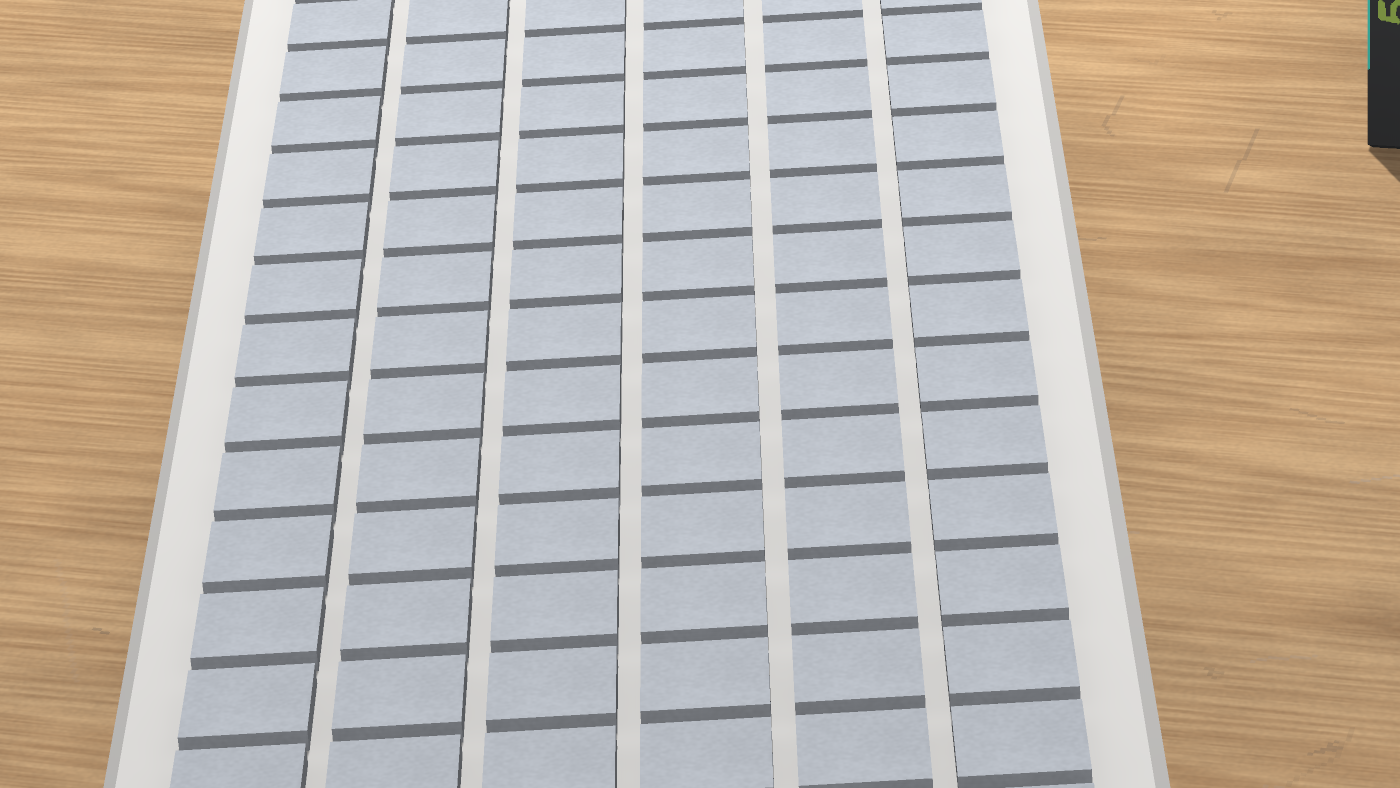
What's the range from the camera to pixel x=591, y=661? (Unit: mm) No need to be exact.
Roughly 628 mm
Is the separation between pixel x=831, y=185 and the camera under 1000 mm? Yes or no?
Yes
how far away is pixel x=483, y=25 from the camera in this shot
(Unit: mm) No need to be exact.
Roughly 805 mm
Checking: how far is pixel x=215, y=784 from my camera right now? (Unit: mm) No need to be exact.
Roughly 608 mm
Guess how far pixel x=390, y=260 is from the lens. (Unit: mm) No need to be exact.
Roughly 732 mm
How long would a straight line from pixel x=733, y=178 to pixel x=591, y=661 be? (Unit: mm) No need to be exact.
Roughly 141 mm
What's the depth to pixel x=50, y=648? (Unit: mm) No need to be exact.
Roughly 673 mm
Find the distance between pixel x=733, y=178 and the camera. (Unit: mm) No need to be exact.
Roughly 752 mm
